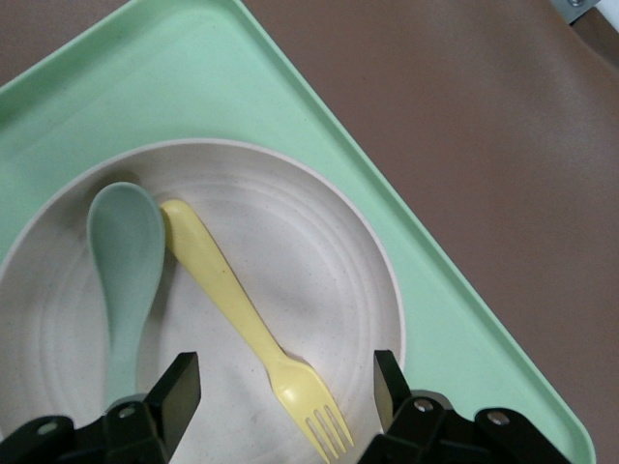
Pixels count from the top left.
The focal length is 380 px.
Query: Does the tray at pixel (166, 70) lie left or right of the jaws?
Result: left
Query: At what distance from the camera does the fork at pixel (300, 389) appear?
Result: around 19.8 cm
Query: With depth held fixed, what translation aligns the gripper with the fork at pixel (300, 389)?
Result: right by 0.5 cm, down by 2.7 cm
Query: Distance the end effector must still advance to come level with the plate at pixel (308, 260)?
Result: around 4.9 cm
Query: Which way is the plate at pixel (308, 260) from the fingertips, left or right, and how far?
Result: right by 0.9 cm
Query: What vertical correction in the tool frame aligns the tool tip with the plate at pixel (308, 260)?
Result: up by 3.9 cm
